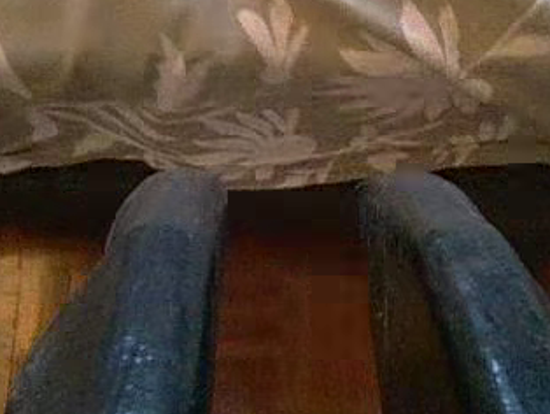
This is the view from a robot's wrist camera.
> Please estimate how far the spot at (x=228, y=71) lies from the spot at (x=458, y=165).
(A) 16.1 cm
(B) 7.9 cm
(A) 16.1 cm
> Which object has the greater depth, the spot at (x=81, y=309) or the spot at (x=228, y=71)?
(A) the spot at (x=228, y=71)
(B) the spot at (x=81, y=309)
(A) the spot at (x=228, y=71)
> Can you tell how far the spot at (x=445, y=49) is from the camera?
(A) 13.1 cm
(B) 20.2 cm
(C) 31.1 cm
(C) 31.1 cm
